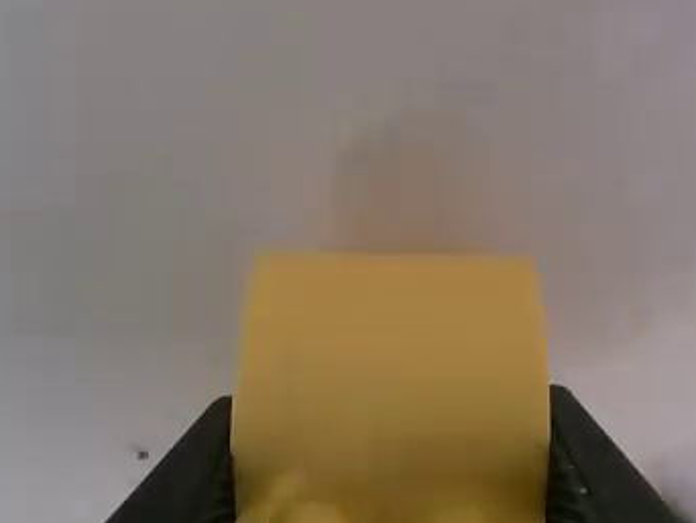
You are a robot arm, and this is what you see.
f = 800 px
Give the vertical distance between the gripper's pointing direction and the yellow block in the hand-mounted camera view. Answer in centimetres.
1.5 cm up.
